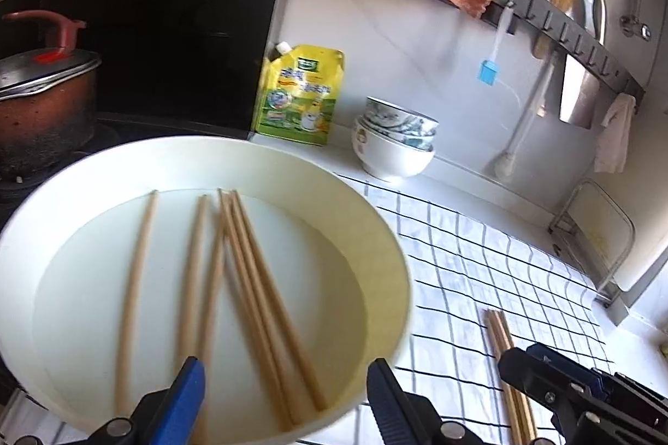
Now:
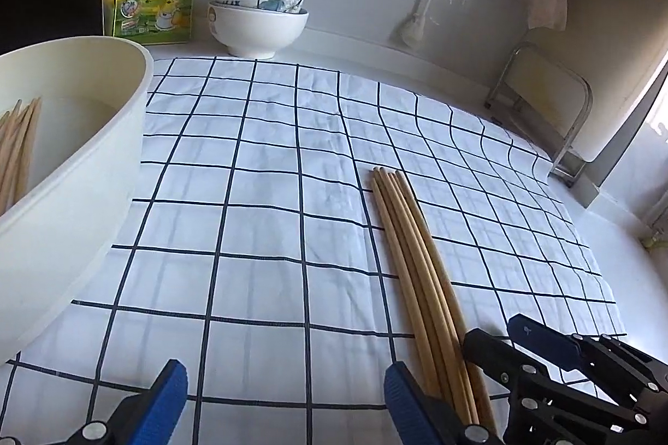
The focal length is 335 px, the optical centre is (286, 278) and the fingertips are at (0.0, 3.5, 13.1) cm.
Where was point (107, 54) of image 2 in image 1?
[319, 182]
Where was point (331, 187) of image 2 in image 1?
[465, 324]
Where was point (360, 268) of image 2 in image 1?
[485, 384]
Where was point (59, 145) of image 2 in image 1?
[281, 255]
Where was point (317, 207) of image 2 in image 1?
[459, 340]
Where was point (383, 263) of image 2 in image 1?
[495, 381]
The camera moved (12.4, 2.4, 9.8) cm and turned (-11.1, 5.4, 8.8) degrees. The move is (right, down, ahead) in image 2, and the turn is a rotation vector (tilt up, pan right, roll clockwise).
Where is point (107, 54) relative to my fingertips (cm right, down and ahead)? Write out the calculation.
In image 1: (319, 182)
Lens distortion: too large to triangulate
Depth: about 18.1 cm
Right of the camera: about -13.3 cm
Down from the camera: about -16.7 cm
Offset = (right, down, depth) - fingertips = (-13.3, -16.7, 18.1) - (0.0, 3.5, 13.1) = (-13.3, -20.2, 5.0) cm
Between the fingers? no
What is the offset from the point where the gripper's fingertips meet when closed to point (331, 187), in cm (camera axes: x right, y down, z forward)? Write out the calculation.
In image 1: (465, 324)
Lens distortion: too large to triangulate
Depth: about 22.9 cm
Right of the camera: about 3.2 cm
Down from the camera: about -6.4 cm
Offset = (right, down, depth) - fingertips = (3.2, -6.4, 22.9) - (0.0, 3.5, 13.1) = (3.2, -9.9, 9.8) cm
Between the fingers? no
